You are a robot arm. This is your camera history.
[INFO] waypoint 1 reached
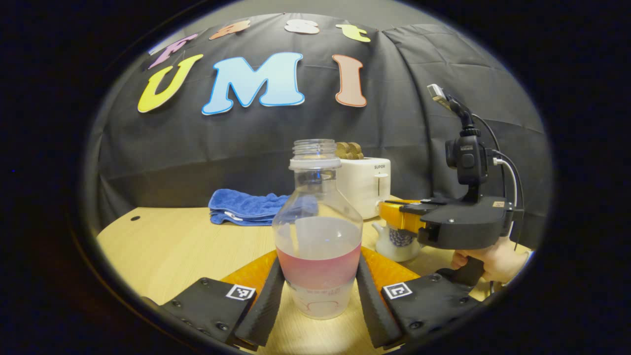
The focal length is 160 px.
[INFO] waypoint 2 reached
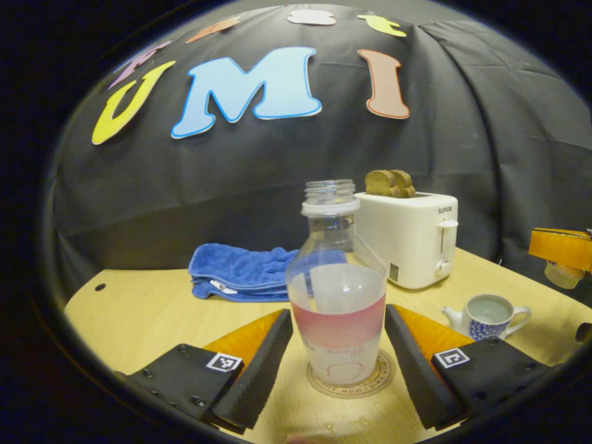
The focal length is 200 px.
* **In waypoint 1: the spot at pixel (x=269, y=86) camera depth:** 0.437m
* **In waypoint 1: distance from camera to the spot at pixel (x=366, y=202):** 0.389m
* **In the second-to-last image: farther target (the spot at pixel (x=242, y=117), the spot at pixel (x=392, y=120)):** The spot at pixel (x=392, y=120)
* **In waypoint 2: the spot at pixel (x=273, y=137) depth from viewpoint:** 0.392m
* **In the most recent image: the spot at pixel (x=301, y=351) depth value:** 0.196m
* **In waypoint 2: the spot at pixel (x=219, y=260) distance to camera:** 0.415m
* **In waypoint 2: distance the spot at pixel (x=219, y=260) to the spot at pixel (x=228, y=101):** 0.416m
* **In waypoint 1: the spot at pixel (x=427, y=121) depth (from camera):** 0.536m
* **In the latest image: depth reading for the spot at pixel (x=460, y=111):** 0.324m
